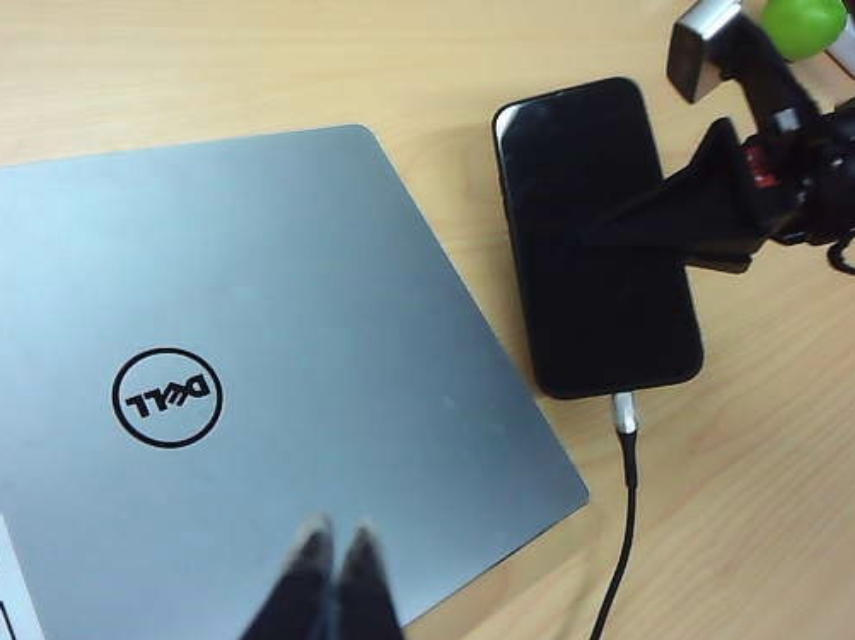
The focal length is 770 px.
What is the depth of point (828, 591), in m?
0.42
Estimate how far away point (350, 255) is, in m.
0.37
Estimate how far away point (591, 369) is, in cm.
37.5
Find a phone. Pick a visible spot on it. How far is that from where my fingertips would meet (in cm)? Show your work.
Where the fingertips would meet: pixel (338, 558), depth ~ 9.5 cm
Phone: pixel (610, 313), depth ~ 37.7 cm
Ahead = object depth - fingertip depth = 37.7 - 9.5 = 28.2 cm
Right of the fingertips ~ 10.5 cm
Down from the fingertips ~ -0.6 cm
Straight-line distance = sqrt(ahead**2 + right**2 + down**2) = sqrt(28.2**2 + 10.5**2 + (-0.6)**2) = 30.1 cm
